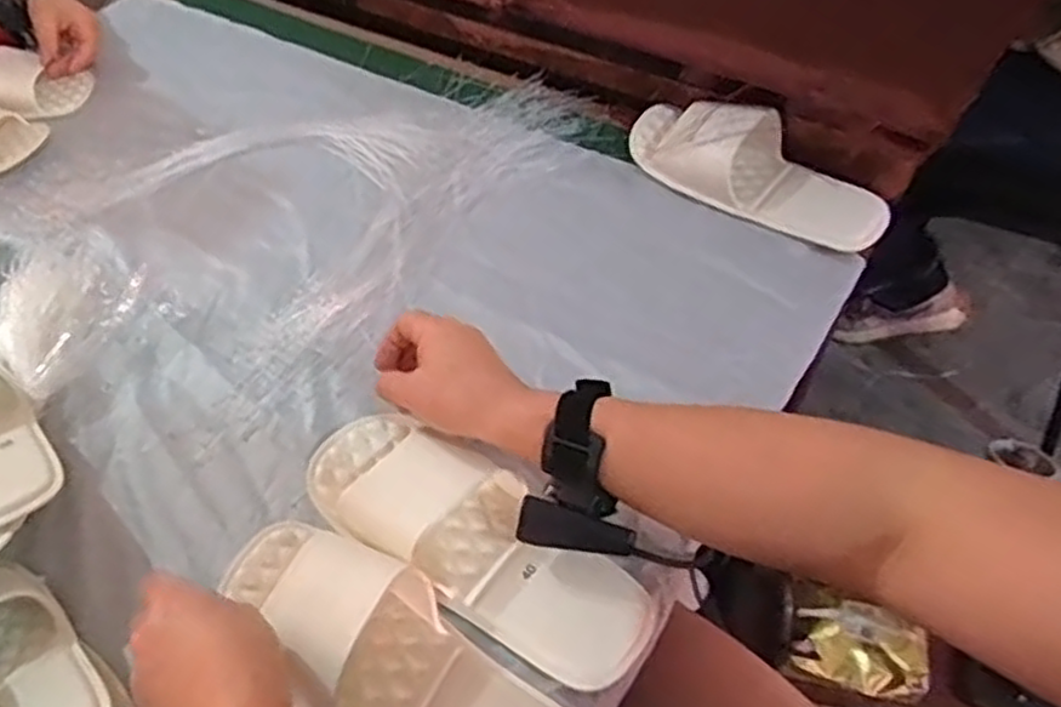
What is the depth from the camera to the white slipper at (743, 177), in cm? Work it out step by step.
Edges: (635, 120), (890, 221)
True size across the view ≈ 24.7 cm
Size in pixels = sqrt((890 - 635)^2 + (221 - 120)^2) = 274 px
Focal length ≈ 830 px
Depth = focal length * true size / size in pixels = 830 * 24.7 / 274 = 74.8 cm
